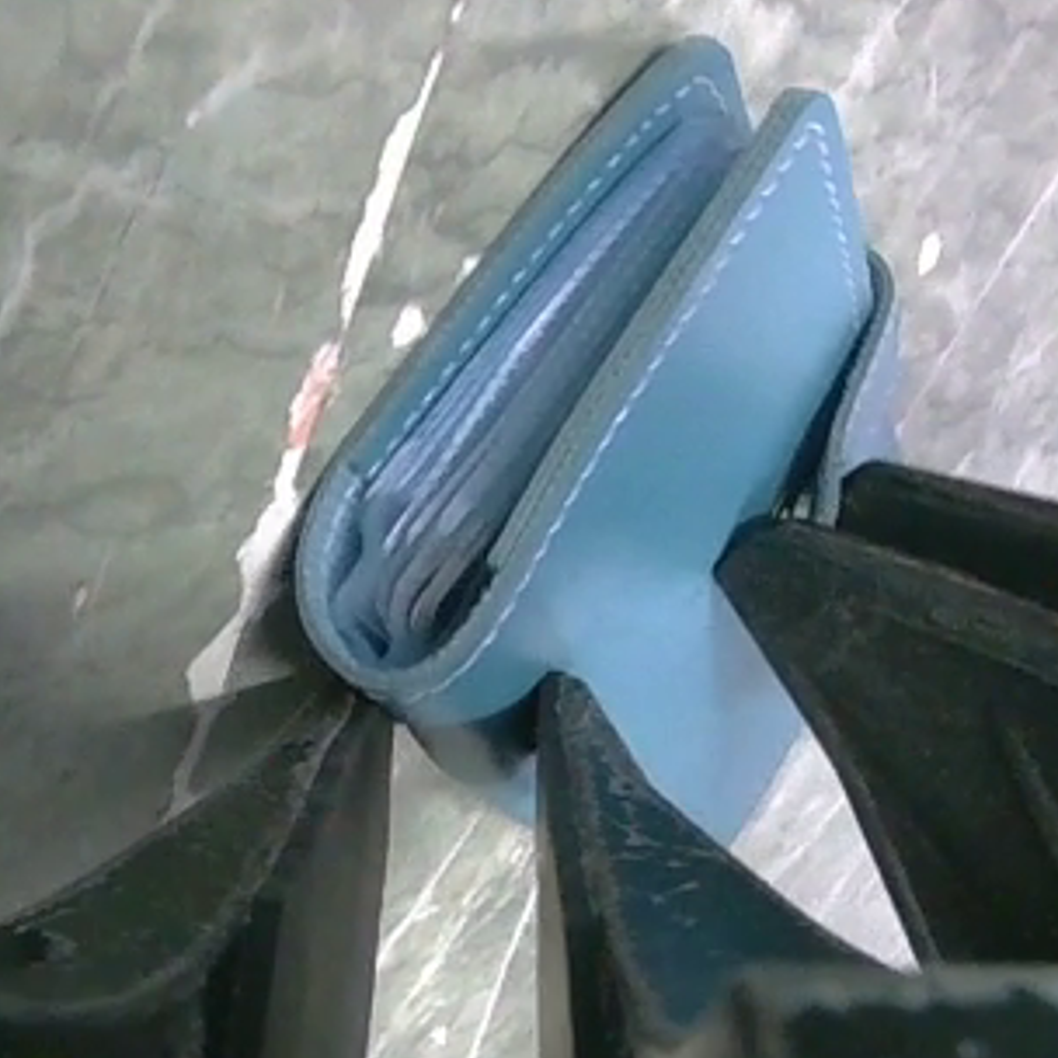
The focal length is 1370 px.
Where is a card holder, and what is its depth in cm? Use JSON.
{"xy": [662, 367], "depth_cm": 13.6}
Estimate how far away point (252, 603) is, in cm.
13.3
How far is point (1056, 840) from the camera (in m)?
0.141
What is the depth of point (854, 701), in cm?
15.7
